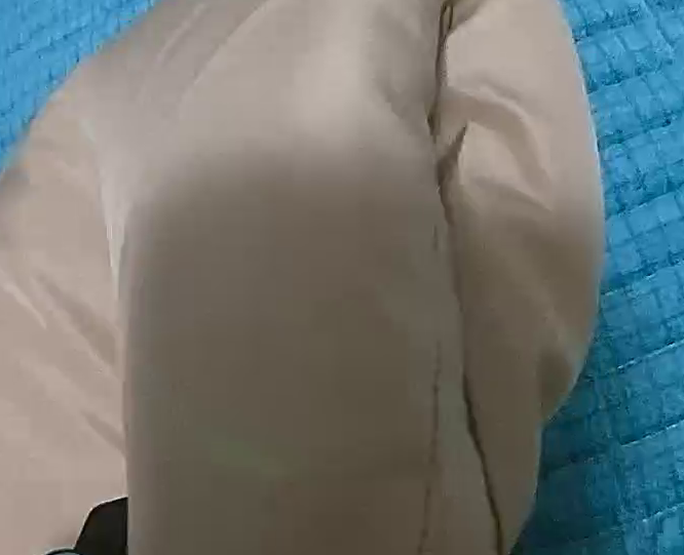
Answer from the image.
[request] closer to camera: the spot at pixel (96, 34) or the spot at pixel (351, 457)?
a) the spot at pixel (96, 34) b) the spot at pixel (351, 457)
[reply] b) the spot at pixel (351, 457)
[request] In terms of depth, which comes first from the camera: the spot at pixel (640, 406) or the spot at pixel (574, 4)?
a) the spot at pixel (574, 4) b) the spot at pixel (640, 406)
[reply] b) the spot at pixel (640, 406)
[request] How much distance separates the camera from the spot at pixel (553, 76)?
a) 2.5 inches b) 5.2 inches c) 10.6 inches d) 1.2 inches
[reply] b) 5.2 inches
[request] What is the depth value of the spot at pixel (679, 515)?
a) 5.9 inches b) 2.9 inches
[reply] a) 5.9 inches
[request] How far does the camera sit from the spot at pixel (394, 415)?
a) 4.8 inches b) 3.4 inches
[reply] b) 3.4 inches
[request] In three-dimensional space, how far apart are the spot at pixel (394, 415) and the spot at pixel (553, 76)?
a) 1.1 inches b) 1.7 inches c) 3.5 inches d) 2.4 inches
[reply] c) 3.5 inches
